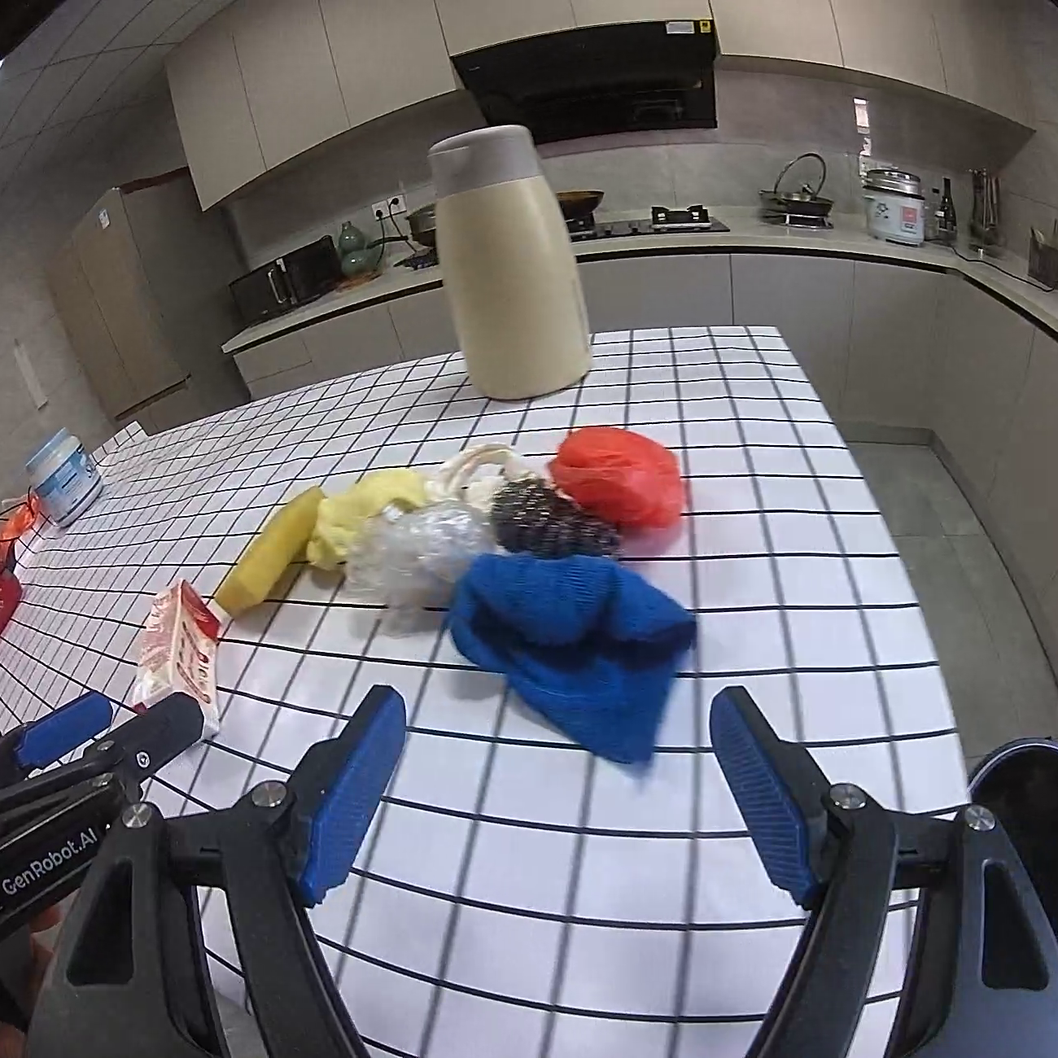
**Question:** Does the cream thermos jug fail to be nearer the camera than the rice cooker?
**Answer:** No

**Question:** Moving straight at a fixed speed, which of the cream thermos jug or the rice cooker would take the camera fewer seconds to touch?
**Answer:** The cream thermos jug

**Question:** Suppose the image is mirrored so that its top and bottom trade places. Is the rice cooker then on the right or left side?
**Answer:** Right

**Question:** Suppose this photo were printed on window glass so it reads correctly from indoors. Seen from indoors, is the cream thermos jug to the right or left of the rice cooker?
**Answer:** Left

